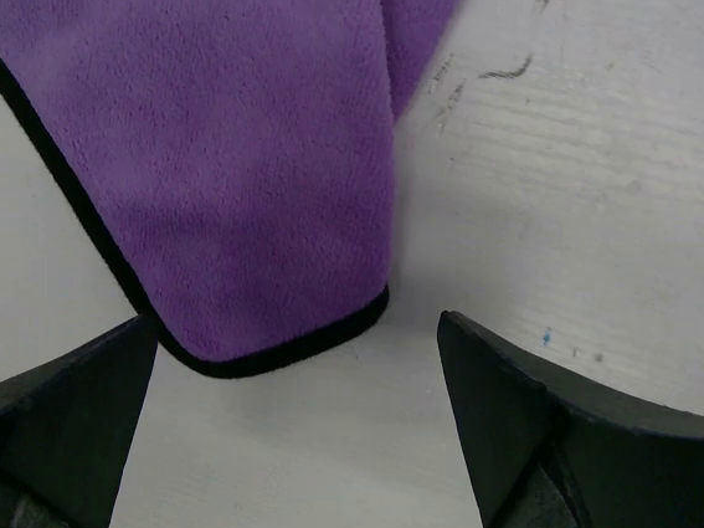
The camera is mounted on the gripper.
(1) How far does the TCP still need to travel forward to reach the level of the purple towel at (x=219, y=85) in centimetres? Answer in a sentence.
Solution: The axial distance from the jaws to the purple towel is 7.0 centimeters.
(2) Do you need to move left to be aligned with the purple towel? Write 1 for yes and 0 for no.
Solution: 1
